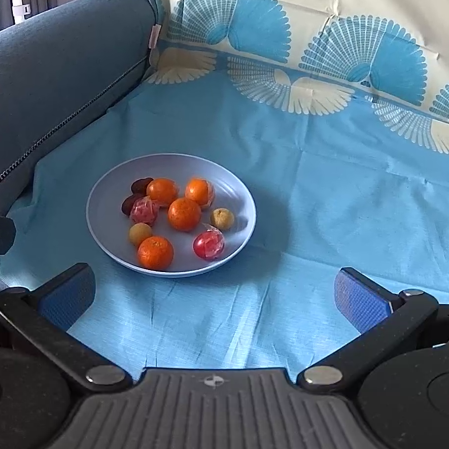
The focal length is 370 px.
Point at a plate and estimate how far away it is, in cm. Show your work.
Pixel: (108, 224)
Edge pixels: (86, 215), (256, 215)
Apparent span = 256 − 86 = 170 px
Physical span ≈ 19.5 cm
Distance = focal length × physical span ÷ apparent span = 370 × 19.5 ÷ 170 = 42.4 cm
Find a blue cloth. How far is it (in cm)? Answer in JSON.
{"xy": [343, 190], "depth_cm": 50.5}
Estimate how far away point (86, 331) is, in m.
0.320
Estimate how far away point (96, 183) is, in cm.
43.6
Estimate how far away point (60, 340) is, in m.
0.068
